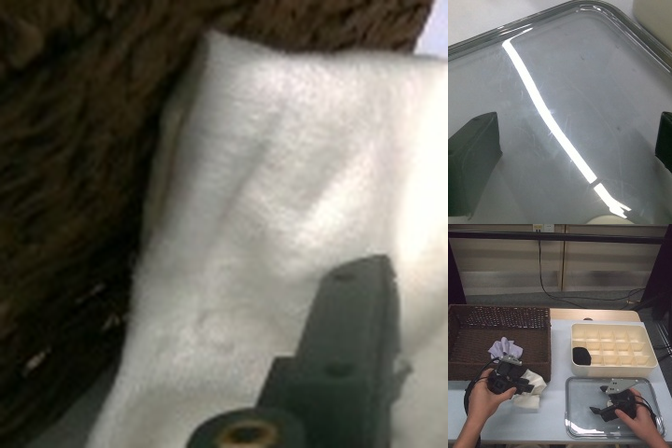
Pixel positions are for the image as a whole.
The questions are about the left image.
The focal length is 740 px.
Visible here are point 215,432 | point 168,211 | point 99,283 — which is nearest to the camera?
point 215,432

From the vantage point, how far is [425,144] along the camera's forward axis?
0.099 meters

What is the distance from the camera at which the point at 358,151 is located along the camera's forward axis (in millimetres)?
91

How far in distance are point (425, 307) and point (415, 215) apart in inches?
0.51

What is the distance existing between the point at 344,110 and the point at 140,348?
39mm

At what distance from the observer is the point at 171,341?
0.095 meters

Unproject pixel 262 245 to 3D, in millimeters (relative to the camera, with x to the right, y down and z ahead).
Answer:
(5, 3, 93)

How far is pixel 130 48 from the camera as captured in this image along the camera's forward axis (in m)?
0.080

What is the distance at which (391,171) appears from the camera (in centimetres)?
9.5

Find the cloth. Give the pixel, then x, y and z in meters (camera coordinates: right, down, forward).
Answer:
(368, 185), at (0.018, -0.005, 0.093)

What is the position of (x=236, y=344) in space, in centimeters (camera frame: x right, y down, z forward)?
(0.2, 1.5, 9.6)

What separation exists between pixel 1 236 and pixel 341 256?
40mm

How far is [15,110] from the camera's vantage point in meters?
0.073

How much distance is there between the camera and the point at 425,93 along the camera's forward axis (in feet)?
0.320

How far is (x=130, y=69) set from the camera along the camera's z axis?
3.27 inches

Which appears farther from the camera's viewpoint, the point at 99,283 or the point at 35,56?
the point at 99,283

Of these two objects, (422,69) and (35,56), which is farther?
(422,69)

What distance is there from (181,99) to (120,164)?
0.012 meters
